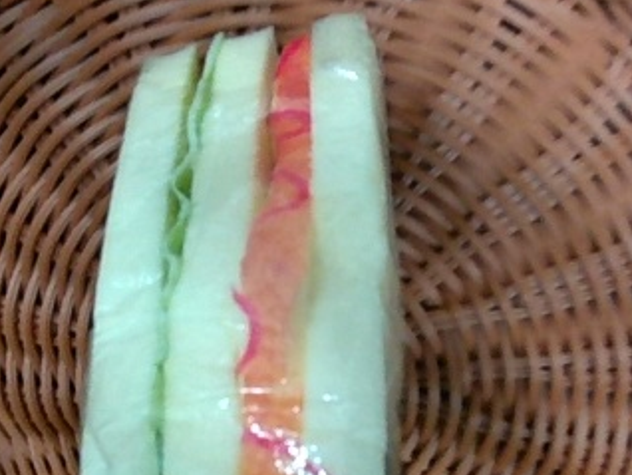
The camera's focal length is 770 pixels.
the depth at the sandwich at 247,356 (inches)?
Answer:
4.6 inches
the depth at the spot at 468,382 (inches)?
Answer:
7.4 inches
the depth at the spot at 386,205 (inches)?
Answer:
5.2 inches
the depth at the spot at 36,134 (inches)?
Answer:
7.3 inches
the depth at the spot at 336,311 (inches)?
Answer:
4.8 inches
